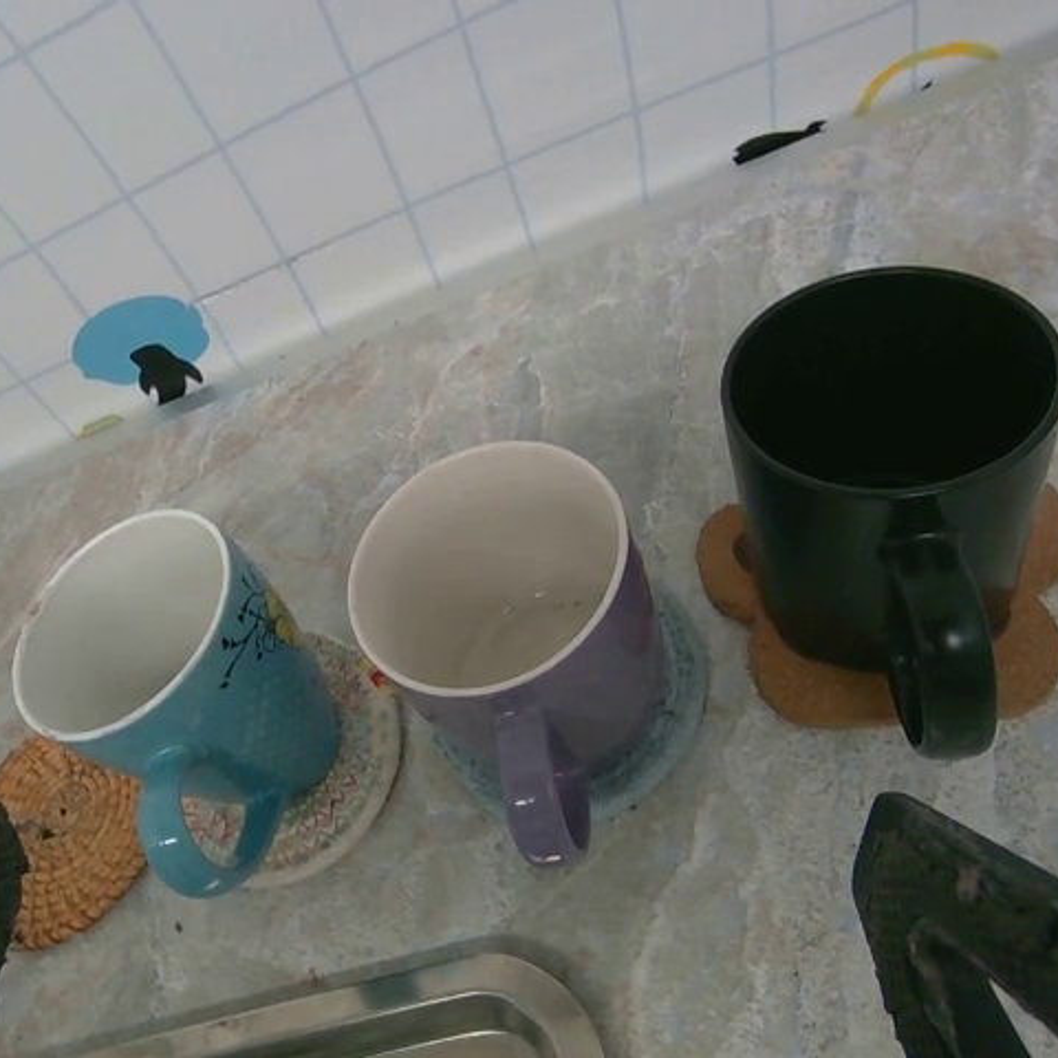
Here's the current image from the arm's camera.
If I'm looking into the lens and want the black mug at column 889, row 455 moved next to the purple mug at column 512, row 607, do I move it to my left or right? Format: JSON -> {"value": "right"}
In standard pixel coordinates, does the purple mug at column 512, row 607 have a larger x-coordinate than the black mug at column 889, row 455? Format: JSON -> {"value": "no"}
